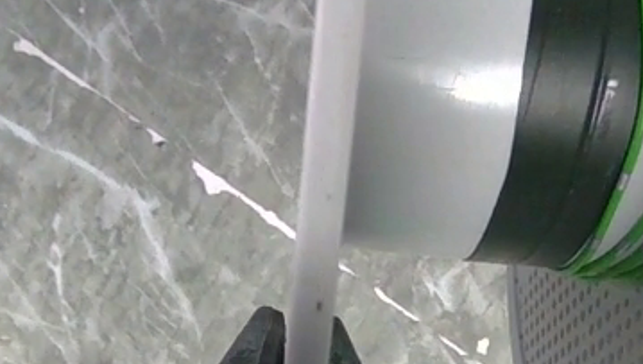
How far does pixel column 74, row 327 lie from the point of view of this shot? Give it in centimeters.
approximately 40.4 cm
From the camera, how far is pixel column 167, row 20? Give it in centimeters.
approximately 40.9 cm
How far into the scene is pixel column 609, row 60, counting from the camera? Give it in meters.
approximately 0.114 m
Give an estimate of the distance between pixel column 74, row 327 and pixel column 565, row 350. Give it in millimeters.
approximately 305 mm
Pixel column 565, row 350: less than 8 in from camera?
yep
